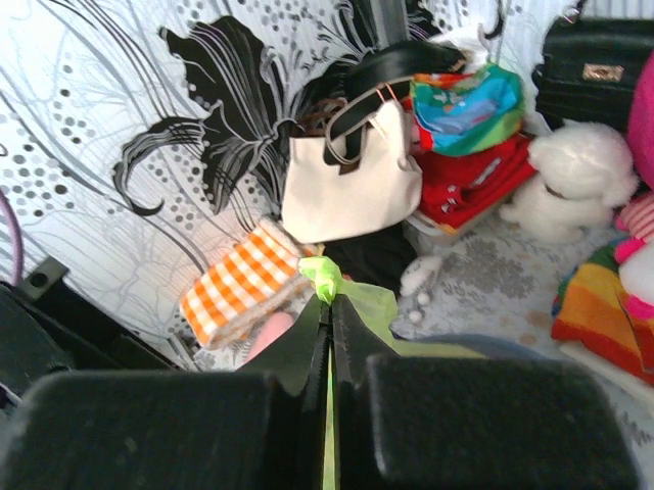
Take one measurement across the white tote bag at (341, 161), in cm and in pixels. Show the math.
Real size ≈ 20.5 cm
Edges: (330, 121), (362, 234)
Size in the image = √((362 - 330)² + (234 - 121)²) = 117 px
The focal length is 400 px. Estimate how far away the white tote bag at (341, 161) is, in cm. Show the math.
Depth = focal length × real size / size in the image = 400 × 20.5 / 117 = 70.1 cm
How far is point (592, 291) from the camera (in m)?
0.57
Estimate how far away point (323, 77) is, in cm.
78.7
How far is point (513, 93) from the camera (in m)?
0.68
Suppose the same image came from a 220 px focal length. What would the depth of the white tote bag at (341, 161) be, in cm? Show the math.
Depth = focal length × real size / size in the image = 220 × 20.5 / 117 = 38.5 cm
